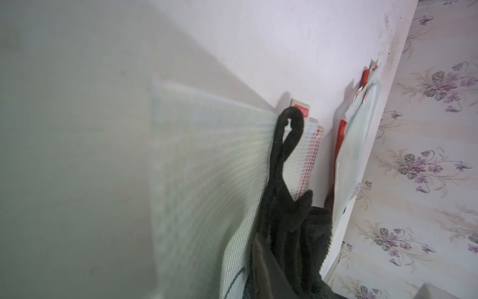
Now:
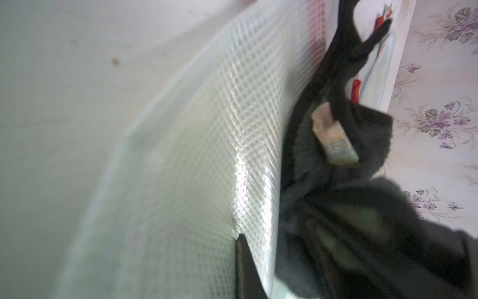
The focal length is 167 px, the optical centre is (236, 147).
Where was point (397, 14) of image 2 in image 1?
[382, 68]
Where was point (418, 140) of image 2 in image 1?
[397, 181]
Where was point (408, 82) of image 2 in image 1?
[391, 126]
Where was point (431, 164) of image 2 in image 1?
[408, 205]
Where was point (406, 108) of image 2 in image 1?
[388, 149]
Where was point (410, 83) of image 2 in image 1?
[392, 128]
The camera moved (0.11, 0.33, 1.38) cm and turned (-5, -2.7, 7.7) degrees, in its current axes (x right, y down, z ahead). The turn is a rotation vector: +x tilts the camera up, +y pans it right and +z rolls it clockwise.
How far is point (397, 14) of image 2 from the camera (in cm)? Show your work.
Match in image 1: (382, 68)
Lens distortion: small, but non-square pixels can throw off triangulation
Depth by eye ≈ 26.7 cm
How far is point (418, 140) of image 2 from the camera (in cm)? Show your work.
Match in image 1: (397, 181)
Lens distortion: small
With the camera's turn undone = (397, 181) rotated by (5, 2.7, -7.7) degrees = (414, 144)
Disparity in x = 414 − 418 = -4 px, too small to triangulate
Depth by eye ≈ 49.4 cm
